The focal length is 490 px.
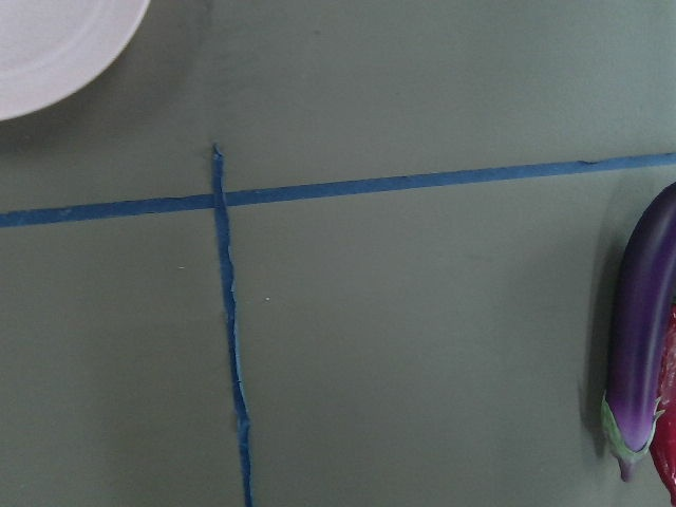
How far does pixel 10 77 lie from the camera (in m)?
0.290

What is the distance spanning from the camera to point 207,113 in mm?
334

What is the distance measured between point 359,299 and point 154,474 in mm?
194

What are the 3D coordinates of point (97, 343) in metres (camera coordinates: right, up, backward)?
(-0.164, -0.059, -0.334)

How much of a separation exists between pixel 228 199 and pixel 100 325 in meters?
0.122

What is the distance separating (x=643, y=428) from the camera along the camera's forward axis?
0.411 meters

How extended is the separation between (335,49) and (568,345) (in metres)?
0.309

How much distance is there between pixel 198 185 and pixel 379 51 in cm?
16.2

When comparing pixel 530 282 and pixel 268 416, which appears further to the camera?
pixel 530 282

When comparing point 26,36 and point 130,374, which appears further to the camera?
point 130,374

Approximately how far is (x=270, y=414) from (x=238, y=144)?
0.651 ft

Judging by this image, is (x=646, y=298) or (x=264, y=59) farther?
(x=646, y=298)

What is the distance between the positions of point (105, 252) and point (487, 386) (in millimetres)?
310

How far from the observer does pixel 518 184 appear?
394 mm

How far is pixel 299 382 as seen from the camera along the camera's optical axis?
369mm

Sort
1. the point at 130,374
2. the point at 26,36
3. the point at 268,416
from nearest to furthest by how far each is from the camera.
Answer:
the point at 26,36, the point at 130,374, the point at 268,416

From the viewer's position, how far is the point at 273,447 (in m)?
0.370

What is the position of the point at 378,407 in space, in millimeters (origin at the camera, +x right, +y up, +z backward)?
(32, -119, -387)

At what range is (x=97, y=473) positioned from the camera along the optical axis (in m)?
0.343

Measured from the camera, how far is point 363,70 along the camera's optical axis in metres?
0.355

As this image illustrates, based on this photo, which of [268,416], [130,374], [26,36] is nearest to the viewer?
[26,36]

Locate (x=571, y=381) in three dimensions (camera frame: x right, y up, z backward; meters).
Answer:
(0.202, -0.109, -0.425)

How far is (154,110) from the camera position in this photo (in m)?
0.326
